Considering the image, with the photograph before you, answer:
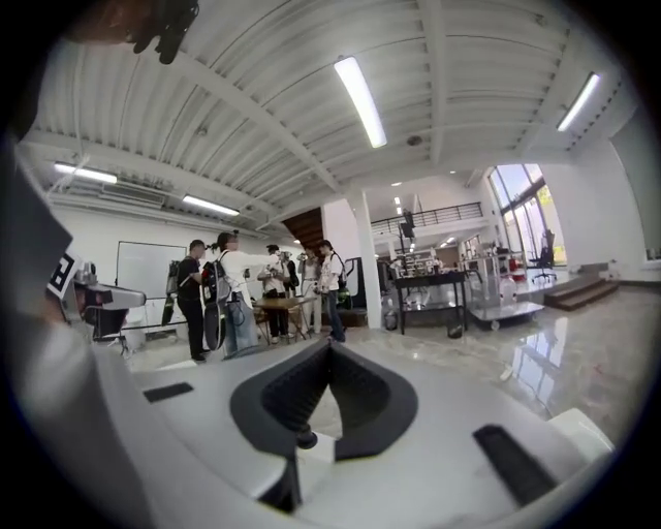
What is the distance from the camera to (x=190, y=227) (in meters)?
3.04

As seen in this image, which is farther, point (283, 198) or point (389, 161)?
point (283, 198)

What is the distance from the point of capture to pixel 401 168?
8.291 ft

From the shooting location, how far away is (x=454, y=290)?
2074mm

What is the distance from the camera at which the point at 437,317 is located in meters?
2.24

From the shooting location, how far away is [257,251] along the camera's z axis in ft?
15.23

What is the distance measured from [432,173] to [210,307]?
12.475 ft

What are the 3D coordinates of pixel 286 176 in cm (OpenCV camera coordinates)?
(-79.7, -159.0, 262.5)

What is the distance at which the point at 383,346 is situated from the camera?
6.015 feet

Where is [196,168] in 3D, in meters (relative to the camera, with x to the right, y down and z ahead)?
(-2.186, -1.526, 1.857)

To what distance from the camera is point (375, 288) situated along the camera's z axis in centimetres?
264.4

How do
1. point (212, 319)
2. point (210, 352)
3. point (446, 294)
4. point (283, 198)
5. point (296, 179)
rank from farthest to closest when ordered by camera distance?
point (283, 198), point (296, 179), point (446, 294), point (210, 352), point (212, 319)

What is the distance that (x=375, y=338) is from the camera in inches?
84.44

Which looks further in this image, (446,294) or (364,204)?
(364,204)

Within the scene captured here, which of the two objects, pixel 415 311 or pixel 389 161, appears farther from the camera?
pixel 389 161

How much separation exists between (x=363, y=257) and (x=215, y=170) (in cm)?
302.1

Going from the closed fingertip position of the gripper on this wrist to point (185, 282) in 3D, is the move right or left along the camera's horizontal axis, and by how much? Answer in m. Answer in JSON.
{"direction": "left", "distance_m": 1.798}

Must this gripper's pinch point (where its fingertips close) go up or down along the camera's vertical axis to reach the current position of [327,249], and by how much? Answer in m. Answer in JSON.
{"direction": "up", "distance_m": 0.240}

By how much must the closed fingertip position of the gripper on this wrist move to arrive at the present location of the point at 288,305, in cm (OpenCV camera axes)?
(-40.0, 38.5, 138.2)

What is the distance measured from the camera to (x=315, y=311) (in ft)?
9.29

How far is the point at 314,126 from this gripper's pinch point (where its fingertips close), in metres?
2.39

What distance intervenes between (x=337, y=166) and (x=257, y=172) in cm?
141.5

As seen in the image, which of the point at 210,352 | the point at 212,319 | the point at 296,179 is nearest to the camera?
the point at 212,319

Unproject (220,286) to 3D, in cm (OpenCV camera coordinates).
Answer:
(-101.6, 23.6, 126.5)

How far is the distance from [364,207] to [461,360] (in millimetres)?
2722

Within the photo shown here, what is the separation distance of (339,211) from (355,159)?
5.729ft

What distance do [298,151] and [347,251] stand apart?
262.7 cm
